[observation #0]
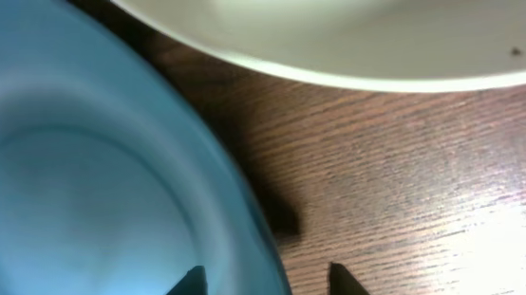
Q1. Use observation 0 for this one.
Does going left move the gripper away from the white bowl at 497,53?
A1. Yes

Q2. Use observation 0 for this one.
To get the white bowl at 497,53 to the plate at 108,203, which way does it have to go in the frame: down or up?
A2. down

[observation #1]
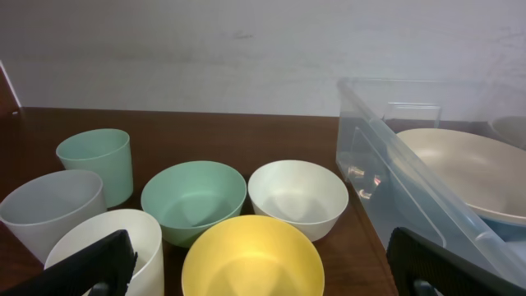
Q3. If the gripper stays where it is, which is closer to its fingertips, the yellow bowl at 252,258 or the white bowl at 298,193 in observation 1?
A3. yellow bowl

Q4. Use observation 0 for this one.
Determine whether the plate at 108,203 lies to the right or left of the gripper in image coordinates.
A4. left

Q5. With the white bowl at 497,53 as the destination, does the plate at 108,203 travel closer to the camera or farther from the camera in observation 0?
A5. closer

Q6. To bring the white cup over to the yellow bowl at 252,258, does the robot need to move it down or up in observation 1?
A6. down

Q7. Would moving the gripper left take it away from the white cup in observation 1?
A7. No

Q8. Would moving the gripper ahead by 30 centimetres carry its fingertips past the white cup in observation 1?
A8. Yes

